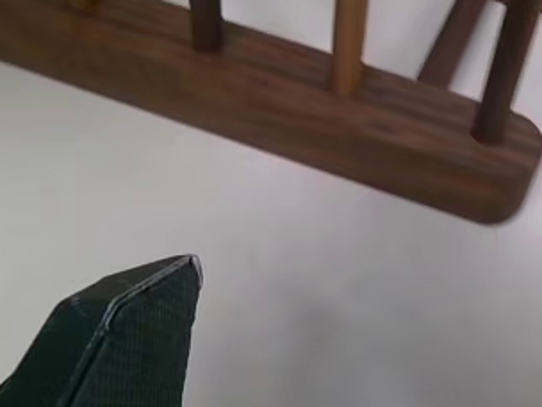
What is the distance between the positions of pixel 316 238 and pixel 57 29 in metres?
0.090

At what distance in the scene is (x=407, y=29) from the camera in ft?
0.741

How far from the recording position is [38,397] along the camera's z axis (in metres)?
0.067

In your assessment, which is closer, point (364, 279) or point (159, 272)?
point (159, 272)

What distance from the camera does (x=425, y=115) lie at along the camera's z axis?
0.167 m

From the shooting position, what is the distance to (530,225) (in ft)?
0.534

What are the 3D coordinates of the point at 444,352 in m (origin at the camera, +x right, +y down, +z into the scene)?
(0.036, 0.031, 0.140)

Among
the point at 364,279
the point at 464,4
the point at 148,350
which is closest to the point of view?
the point at 148,350

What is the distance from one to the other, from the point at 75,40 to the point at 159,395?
0.423ft

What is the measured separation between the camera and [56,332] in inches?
2.94

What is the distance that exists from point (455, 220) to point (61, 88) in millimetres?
113

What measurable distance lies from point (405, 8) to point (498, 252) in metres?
0.109

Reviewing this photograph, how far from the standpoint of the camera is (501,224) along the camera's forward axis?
0.537 ft

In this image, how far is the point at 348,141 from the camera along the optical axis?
168mm

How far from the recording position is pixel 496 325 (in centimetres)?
14.4

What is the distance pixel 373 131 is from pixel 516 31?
0.130 feet

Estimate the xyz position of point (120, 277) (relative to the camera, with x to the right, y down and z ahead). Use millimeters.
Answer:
(-18, 9, 90)

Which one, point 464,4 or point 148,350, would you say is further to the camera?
point 464,4

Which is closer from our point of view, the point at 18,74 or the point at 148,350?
the point at 148,350

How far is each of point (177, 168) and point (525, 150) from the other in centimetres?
8.5

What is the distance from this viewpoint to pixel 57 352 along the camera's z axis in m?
0.072

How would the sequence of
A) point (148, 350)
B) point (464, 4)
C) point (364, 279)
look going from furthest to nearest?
point (464, 4) > point (364, 279) > point (148, 350)

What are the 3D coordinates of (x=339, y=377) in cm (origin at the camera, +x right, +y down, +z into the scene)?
(1.4, 3.4, 13.7)
